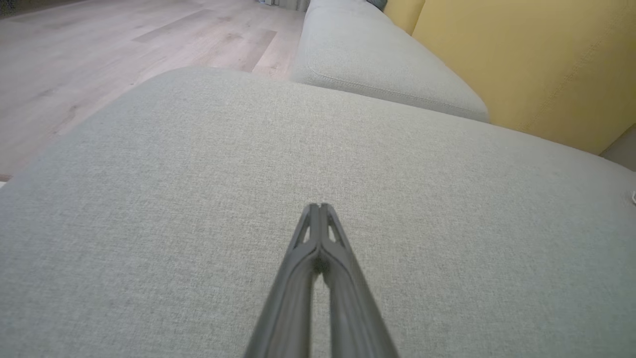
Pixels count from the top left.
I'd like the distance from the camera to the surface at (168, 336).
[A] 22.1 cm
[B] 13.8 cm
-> B
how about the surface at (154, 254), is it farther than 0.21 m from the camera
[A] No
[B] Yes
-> A
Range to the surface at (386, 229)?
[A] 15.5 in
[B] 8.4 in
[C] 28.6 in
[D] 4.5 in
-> B
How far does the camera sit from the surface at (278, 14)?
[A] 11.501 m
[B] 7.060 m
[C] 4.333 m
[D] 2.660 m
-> D
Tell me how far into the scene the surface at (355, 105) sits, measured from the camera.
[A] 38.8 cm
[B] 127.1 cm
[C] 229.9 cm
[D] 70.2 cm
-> A
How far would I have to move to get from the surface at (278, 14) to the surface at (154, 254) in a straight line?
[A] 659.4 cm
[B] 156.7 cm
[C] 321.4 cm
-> C
